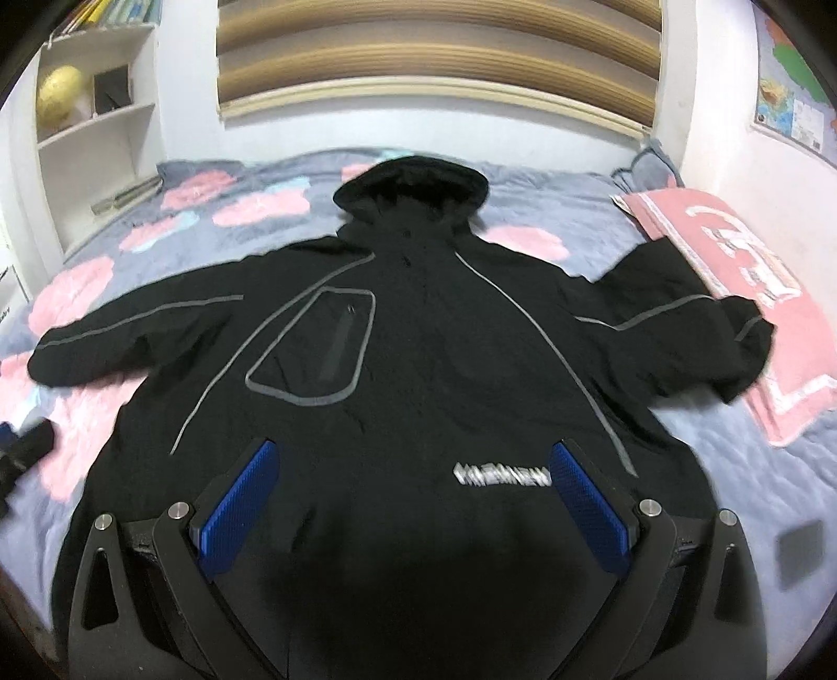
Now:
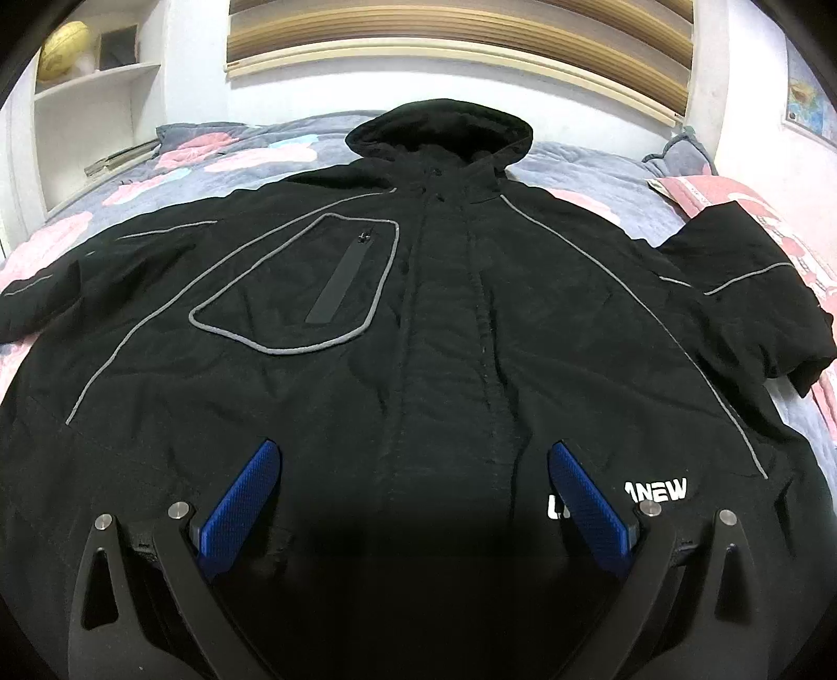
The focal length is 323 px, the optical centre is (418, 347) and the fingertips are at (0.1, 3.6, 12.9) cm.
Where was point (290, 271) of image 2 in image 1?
[303, 339]
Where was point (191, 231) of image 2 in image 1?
[226, 305]
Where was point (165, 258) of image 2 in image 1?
[212, 328]
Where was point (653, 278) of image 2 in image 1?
[570, 320]
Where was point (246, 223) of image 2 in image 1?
[266, 297]
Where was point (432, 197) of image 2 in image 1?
[402, 262]
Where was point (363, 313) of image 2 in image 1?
[352, 371]
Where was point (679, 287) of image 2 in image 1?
[592, 326]
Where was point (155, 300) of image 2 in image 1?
[214, 364]
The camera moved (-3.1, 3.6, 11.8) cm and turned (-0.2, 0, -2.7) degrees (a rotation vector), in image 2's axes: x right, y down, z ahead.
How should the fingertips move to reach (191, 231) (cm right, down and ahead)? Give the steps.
Match in image 1: (226, 305)
Lens distortion: too large to triangulate
Depth: about 21.6 cm
Right of the camera: about -19.8 cm
Down from the camera: about -10.1 cm
From the fingertips = (right, down, depth) - fingertips = (-19.8, -10.1, 21.6) - (0.1, 3.6, 12.9) = (-19.9, -13.7, 8.7) cm
Would the fingertips close on that exact spot? no
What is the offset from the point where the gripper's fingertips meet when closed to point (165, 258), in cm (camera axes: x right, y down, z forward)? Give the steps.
Match in image 1: (212, 328)
Lens distortion: too large to triangulate
Depth: about 18.4 cm
Right of the camera: about -19.4 cm
Down from the camera: about -6.8 cm
From the fingertips = (right, down, depth) - fingertips = (-19.4, -6.8, 18.4) - (0.1, 3.6, 12.9) = (-19.5, -10.4, 5.5) cm
Would the fingertips close on that exact spot? no
